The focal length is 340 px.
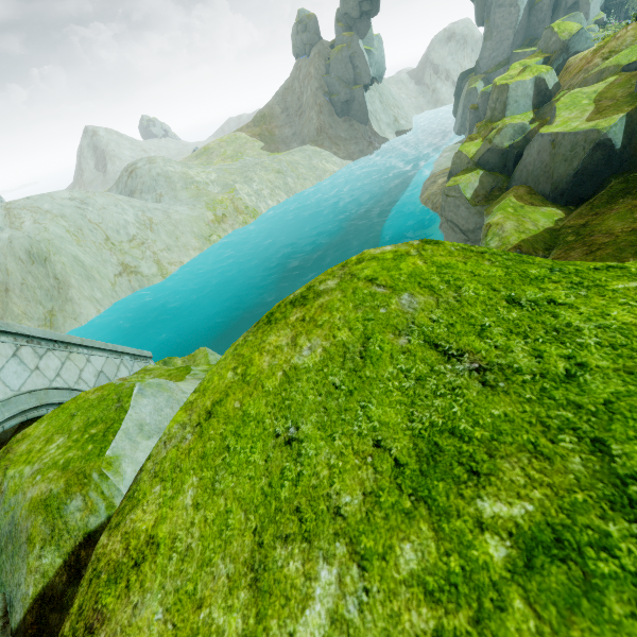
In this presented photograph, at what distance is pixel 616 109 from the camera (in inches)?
498

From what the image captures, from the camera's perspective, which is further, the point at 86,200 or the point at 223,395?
the point at 86,200

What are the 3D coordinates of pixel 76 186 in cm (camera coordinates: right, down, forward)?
(-5140, -2825, 7268)

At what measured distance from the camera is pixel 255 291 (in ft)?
102

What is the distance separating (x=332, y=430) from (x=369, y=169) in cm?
5249

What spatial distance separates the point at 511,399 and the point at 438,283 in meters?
0.59

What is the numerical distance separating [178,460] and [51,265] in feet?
103

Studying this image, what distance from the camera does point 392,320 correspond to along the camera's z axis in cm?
122

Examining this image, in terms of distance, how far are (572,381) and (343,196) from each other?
44532 mm

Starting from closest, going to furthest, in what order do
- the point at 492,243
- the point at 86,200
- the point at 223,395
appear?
the point at 223,395 → the point at 492,243 → the point at 86,200

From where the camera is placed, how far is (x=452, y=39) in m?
69.2

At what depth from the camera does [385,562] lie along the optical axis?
70 cm

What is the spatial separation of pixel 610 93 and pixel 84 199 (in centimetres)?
3525

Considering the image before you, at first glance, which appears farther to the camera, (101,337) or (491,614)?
(101,337)

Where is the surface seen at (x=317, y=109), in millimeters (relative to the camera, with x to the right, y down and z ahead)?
(-48, -30722, 49526)

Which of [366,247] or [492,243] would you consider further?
[366,247]

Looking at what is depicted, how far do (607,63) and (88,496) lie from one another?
78.0 feet

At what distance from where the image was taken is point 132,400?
165 inches

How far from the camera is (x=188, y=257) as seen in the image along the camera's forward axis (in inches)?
1245

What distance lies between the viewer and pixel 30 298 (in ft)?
83.6

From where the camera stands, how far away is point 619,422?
669 millimetres

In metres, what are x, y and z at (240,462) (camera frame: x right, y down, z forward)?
(-0.26, 0.47, 1.13)

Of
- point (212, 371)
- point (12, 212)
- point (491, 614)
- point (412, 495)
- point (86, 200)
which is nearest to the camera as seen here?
point (491, 614)
